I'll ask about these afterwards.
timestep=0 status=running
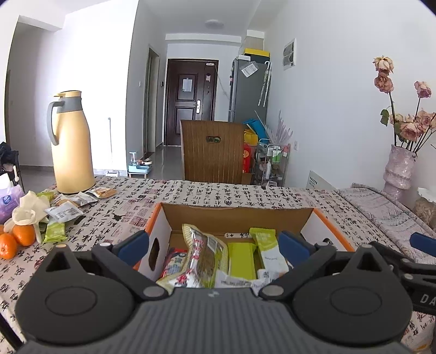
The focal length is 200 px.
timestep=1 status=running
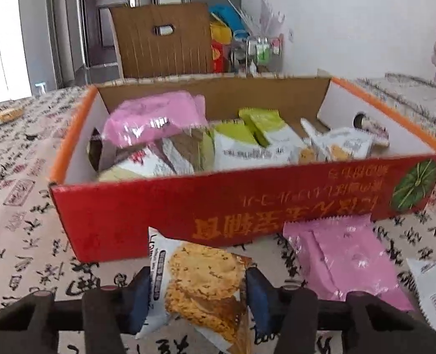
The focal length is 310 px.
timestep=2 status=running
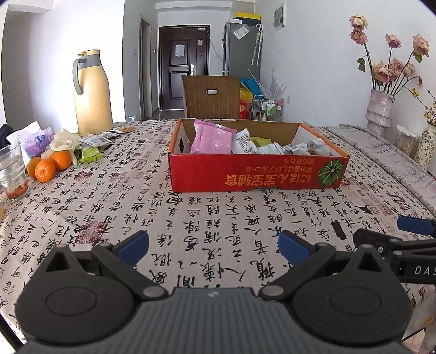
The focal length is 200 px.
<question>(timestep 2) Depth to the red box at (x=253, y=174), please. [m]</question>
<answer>0.319 metres</answer>
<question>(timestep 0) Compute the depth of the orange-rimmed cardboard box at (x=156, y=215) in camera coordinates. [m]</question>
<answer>0.338 metres</answer>
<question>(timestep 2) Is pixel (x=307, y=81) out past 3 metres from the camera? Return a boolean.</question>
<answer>false</answer>
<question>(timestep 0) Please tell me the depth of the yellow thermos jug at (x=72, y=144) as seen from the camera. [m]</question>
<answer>0.479 metres</answer>
